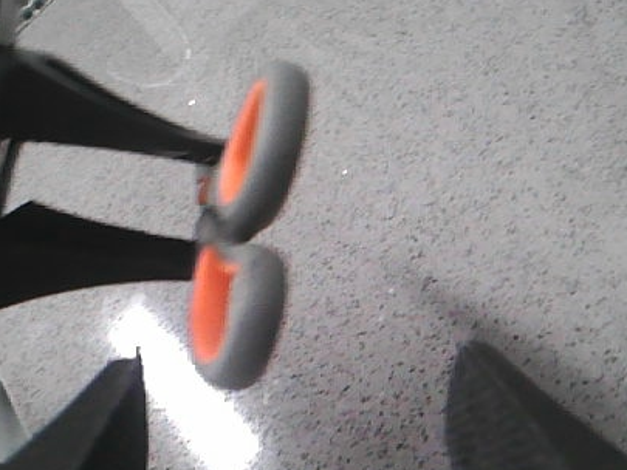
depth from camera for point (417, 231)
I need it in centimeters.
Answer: 42.8 centimeters
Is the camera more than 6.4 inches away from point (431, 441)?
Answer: yes
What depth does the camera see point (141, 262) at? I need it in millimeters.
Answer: 241 millimeters
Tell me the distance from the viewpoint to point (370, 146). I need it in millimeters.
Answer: 491 millimeters
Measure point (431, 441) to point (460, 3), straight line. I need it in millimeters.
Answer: 320 millimeters
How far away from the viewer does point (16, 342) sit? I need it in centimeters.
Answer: 56.4 centimeters
